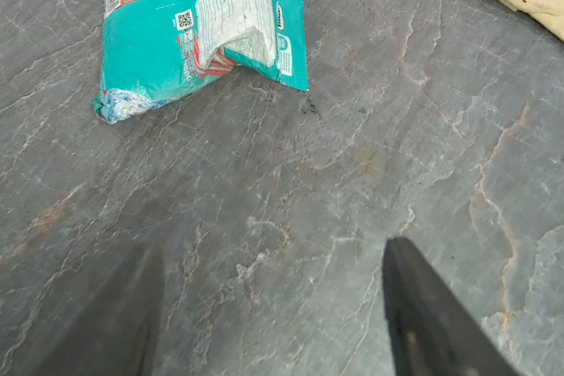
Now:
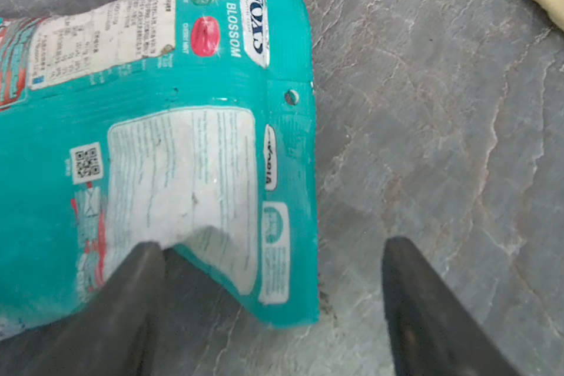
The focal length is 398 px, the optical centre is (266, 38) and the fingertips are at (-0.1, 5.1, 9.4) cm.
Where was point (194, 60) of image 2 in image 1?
out of view
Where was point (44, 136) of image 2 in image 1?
[160, 9]
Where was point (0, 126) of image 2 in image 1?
[135, 7]
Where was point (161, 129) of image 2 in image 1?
out of view
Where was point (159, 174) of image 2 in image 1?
[225, 15]
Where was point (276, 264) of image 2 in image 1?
[284, 59]
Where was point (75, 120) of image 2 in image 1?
[177, 0]
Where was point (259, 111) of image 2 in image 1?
out of view
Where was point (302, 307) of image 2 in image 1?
[300, 81]
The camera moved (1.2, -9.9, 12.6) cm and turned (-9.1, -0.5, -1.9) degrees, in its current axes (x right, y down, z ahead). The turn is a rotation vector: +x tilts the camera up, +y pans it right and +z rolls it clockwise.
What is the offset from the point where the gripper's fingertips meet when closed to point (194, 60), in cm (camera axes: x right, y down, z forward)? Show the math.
Same point in image 1: out of view, so can't triangulate
Depth ~ 14.7 cm
Right of the camera = (x - centre x) * depth / focal length = (194 - 266) * 14.7 / 398 = -2.7 cm
Down from the camera = (y - centre y) * depth / focal length = (60 - 38) * 14.7 / 398 = 0.8 cm
Offset = (right, down, depth) - fingertips = (-2.7, 0.8, 14.7) - (-0.1, 5.1, 9.4) = (-2.6, -4.3, 5.3) cm
Between the fingers? no
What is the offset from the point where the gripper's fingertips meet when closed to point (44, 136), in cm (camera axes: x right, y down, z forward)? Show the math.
Same point in image 1: (160, 9)
Lens distortion: small
With the camera's turn undone = (160, 9) rotated by (9.1, 0.5, 1.9) degrees = (163, -59)
Shift in y = -59 - 136 = -195 px
Pixels from centre = -59 - 38 = -97 px
Depth = (focal length * move down - pixels from centre * move ahead) / shift = (398 * (-9.9) - (-97) * 12.6) / (-195) = (-3940.2 - (-1222.2)) / (-195) = -2718 / (-195) = 13.9 cm
Right of the camera ~ -7.8 cm
Down from the camera ~ 3.2 cm
Offset = (right, down, depth) - fingertips = (-7.8, 3.2, 13.9) - (-0.1, 5.1, 9.4) = (-7.7, -1.9, 4.5) cm
Between the fingers? no
